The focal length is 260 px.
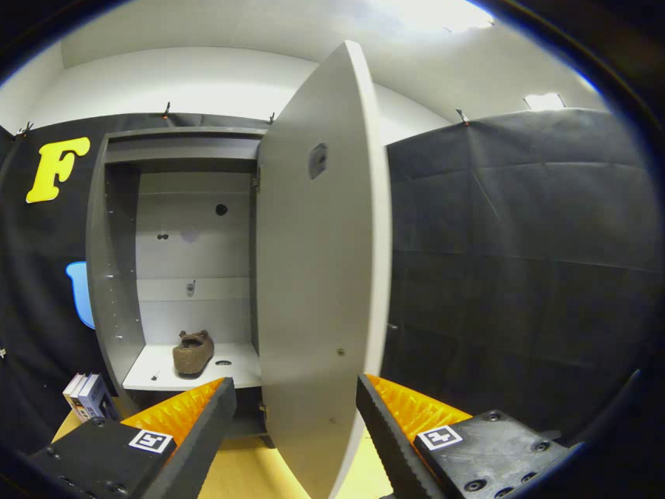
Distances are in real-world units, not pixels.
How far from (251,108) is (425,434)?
1.246m

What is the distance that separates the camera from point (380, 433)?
8.4 centimetres

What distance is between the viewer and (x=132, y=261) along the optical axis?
54.6 centimetres

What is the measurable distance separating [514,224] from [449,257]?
30.3 cm

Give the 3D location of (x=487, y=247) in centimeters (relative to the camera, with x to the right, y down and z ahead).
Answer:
(56.6, -2.3, 81.2)

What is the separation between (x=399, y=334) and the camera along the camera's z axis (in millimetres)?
1047

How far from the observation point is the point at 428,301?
0.969 m

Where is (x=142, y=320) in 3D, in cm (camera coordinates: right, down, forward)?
(-56.2, 23.4, 58.1)

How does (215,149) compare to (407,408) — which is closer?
(407,408)

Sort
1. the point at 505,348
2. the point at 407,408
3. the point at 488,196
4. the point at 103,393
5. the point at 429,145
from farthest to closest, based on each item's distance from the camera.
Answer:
the point at 429,145 > the point at 488,196 > the point at 505,348 > the point at 103,393 > the point at 407,408

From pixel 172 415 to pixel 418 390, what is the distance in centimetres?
114.6

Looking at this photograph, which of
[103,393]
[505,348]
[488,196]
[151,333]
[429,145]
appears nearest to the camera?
[103,393]

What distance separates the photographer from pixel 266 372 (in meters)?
0.433

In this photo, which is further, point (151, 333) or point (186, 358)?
point (151, 333)

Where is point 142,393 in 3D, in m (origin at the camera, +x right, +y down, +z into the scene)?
(-0.479, 0.418, 0.419)

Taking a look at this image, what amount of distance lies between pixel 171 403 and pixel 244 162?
522 millimetres

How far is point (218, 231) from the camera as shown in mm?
703

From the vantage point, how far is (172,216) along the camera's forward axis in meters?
0.637

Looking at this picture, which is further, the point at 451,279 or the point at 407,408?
the point at 451,279

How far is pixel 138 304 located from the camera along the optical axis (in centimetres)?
57.3

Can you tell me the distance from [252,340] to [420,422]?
2.449ft

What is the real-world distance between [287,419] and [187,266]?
0.553m

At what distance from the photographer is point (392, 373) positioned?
1.038 meters
